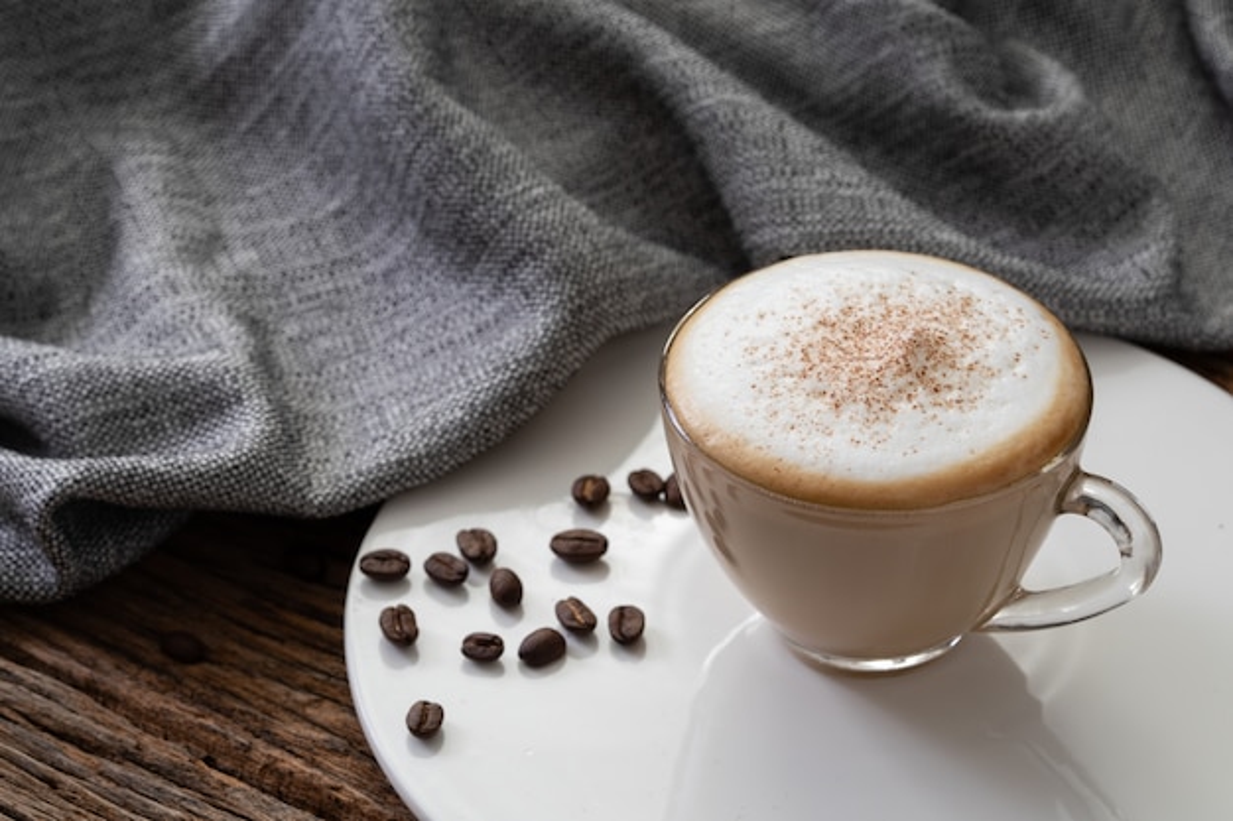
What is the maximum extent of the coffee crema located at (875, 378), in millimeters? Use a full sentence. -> Taking its longest dimension, the coffee crema located at (875, 378) measures about 92 mm.
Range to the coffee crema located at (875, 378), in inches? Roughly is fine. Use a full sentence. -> The z-distance from the camera to the coffee crema located at (875, 378) is 19 in.
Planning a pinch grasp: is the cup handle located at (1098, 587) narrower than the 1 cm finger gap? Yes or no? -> no
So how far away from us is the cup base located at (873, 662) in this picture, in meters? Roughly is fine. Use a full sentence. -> Relative to the camera, the cup base located at (873, 662) sits at a depth of 0.51 m.
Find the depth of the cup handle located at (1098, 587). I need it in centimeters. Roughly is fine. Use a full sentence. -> The camera sees the cup handle located at (1098, 587) at a depth of 48 cm.
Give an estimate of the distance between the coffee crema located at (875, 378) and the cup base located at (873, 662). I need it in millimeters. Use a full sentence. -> The straight-line distance between the coffee crema located at (875, 378) and the cup base located at (873, 662) is 73 mm.
